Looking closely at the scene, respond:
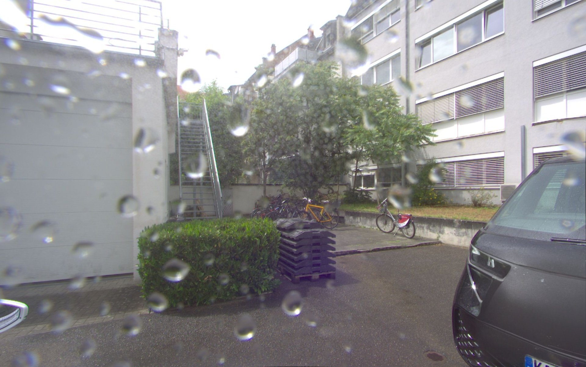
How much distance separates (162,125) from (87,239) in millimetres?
2610

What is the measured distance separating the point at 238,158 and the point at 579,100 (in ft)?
47.8

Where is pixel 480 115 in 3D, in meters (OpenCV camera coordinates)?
(8.09, -3.06, 12.94)

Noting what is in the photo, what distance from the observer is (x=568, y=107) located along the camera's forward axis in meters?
10.3

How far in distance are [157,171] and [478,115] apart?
519 inches

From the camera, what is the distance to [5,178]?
5403 millimetres

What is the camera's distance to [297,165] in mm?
14373

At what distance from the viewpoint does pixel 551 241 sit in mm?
2227

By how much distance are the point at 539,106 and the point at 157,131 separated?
13014 mm

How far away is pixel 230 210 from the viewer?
16772mm

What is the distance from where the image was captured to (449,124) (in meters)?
14.3

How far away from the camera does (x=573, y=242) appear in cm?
201

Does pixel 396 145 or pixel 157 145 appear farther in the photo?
pixel 396 145

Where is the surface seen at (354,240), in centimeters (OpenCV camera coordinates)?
(176, 143, 863)

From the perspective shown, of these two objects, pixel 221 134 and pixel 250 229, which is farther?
pixel 221 134

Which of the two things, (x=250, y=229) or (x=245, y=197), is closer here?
(x=250, y=229)

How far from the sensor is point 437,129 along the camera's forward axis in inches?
582

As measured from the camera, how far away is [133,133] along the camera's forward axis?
20.3 ft

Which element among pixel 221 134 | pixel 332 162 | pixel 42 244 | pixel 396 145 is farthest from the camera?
pixel 221 134

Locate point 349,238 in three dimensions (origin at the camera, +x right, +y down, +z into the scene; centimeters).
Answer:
(167, 140, 894)

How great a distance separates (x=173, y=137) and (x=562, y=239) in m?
11.2

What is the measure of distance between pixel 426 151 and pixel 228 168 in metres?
10.5

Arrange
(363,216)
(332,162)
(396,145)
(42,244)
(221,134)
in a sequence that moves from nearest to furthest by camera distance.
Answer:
(42,244)
(363,216)
(396,145)
(332,162)
(221,134)
